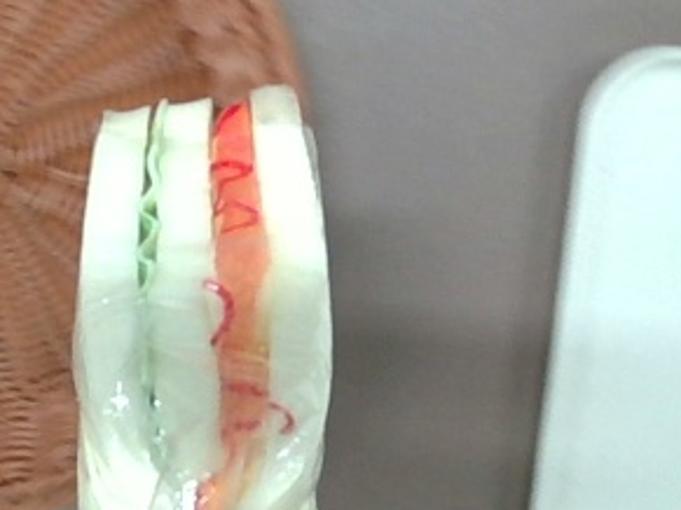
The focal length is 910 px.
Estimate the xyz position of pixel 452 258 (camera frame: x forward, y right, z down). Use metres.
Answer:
(0.406, 0.049, 0.002)

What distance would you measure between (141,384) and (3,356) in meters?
0.269

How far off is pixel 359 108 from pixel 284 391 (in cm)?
25.5

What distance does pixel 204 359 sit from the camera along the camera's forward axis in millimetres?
155

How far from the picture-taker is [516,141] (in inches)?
15.76

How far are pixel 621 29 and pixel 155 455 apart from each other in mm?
316

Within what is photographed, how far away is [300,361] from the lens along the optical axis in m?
0.161

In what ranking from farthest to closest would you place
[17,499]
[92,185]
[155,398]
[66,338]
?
[66,338]
[17,499]
[92,185]
[155,398]

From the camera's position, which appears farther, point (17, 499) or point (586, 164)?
point (586, 164)

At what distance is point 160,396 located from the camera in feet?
0.495

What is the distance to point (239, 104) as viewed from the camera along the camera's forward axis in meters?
0.191

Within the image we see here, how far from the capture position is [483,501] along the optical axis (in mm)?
420

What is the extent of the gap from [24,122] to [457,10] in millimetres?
190

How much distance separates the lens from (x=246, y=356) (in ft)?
0.518

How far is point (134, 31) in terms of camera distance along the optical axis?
377 millimetres

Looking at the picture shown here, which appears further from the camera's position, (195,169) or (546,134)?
(546,134)

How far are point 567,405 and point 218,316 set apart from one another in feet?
0.940

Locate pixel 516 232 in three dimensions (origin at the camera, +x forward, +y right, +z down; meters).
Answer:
(0.405, 0.076, -0.009)

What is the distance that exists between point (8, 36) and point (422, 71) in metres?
0.177

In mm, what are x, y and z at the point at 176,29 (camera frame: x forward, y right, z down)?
(376, -69, -94)

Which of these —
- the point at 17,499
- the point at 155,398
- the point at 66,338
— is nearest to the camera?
the point at 155,398

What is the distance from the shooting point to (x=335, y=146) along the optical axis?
1.309 feet

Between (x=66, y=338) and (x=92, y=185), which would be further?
(x=66, y=338)
